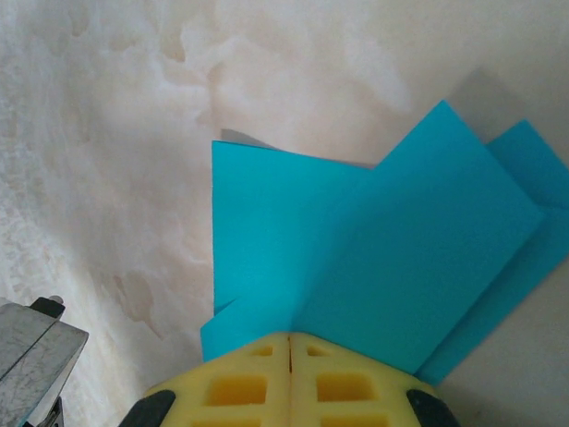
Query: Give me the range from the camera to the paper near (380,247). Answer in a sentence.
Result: That's 0.072 meters.
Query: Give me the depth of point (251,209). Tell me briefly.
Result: Roughly 0.095 meters.
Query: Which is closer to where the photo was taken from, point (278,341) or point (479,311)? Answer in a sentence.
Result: I'd say point (479,311).
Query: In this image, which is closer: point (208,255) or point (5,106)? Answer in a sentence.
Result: Point (208,255) is closest.
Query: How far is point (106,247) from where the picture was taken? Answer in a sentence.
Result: It's about 0.177 meters away.
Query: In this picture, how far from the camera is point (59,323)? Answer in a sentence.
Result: It's 0.099 meters away.
